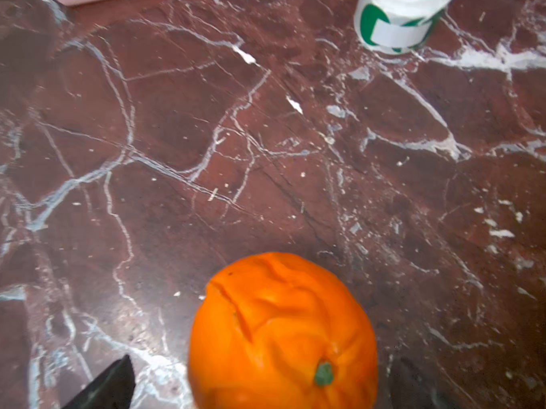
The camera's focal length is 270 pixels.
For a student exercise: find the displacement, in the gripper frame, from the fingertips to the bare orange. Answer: Right: 0.3 inches, up: 0.6 inches, back: 0.2 inches
